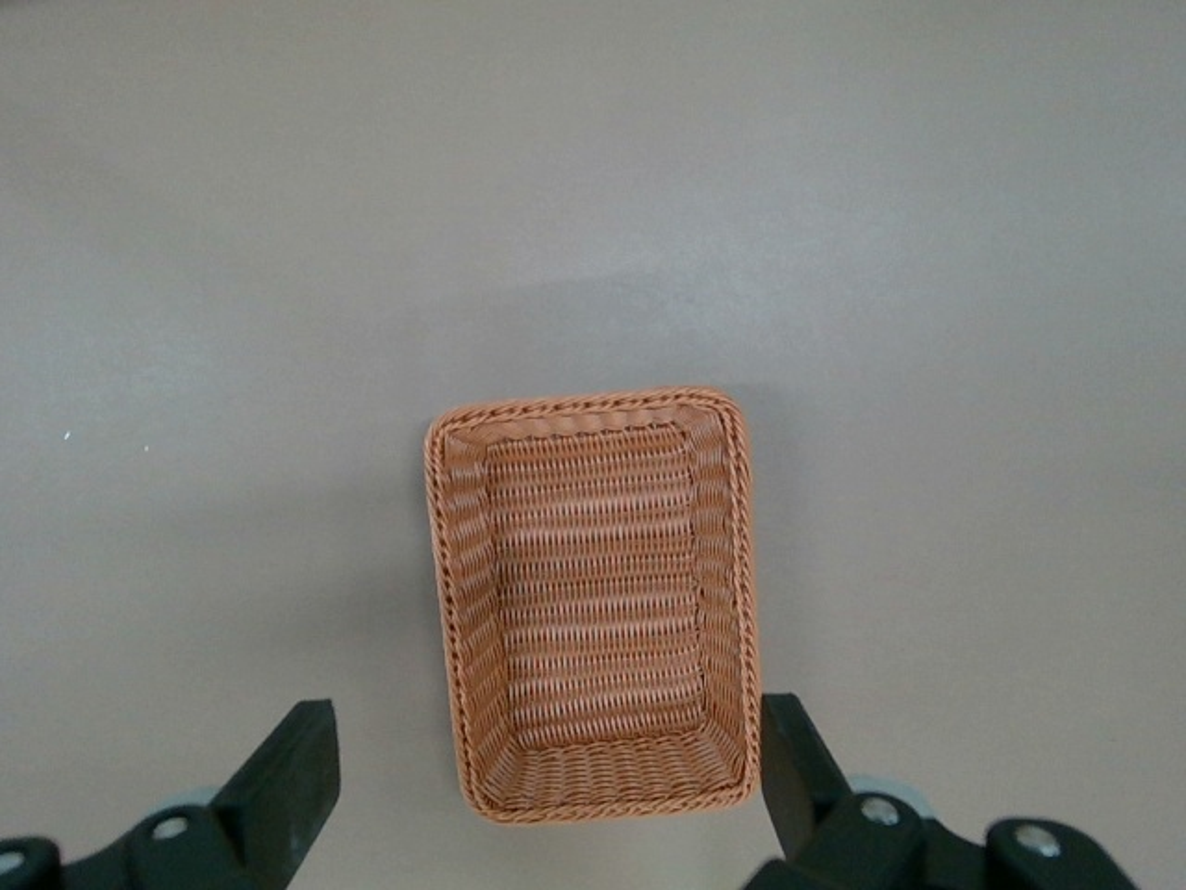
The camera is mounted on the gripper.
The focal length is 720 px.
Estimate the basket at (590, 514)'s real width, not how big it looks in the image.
Just about 24.0 cm.
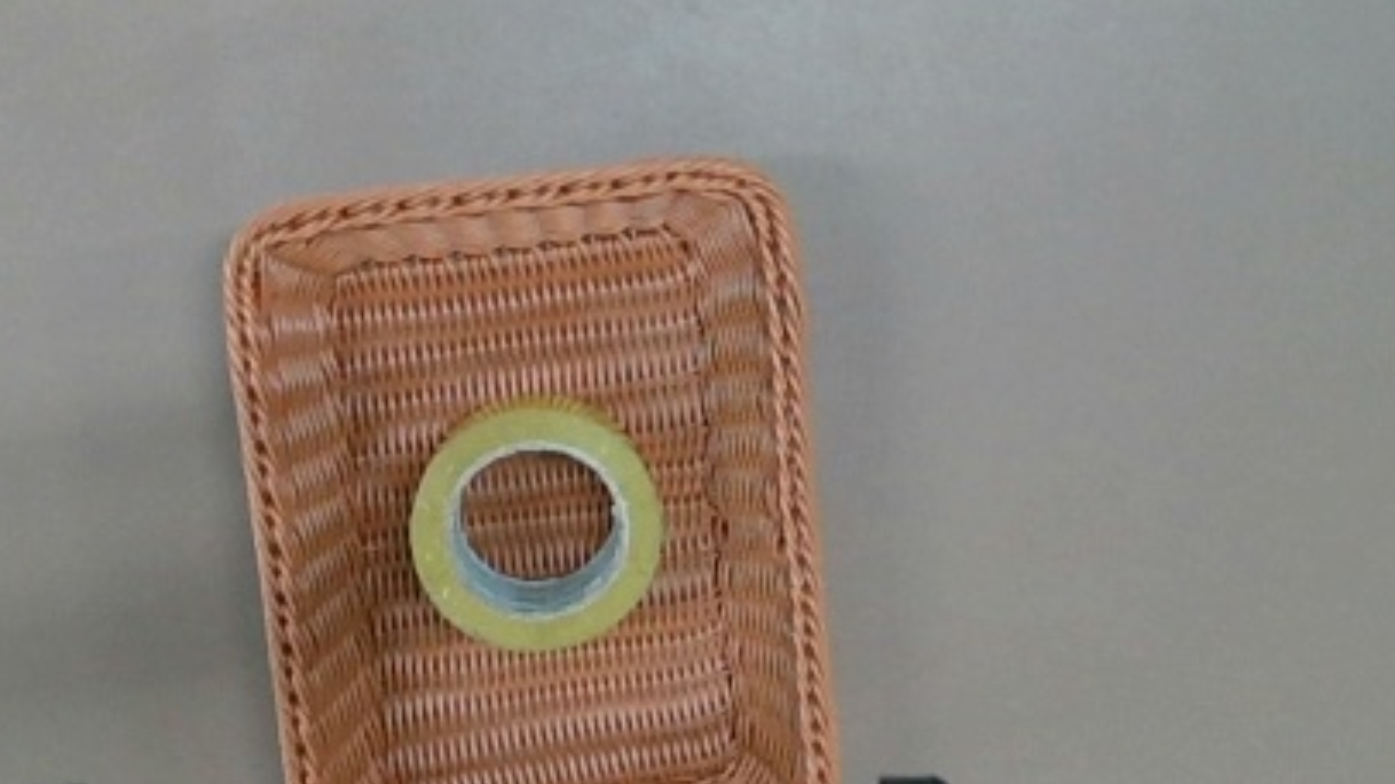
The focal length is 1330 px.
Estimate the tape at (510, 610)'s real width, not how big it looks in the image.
Just about 11.3 cm.
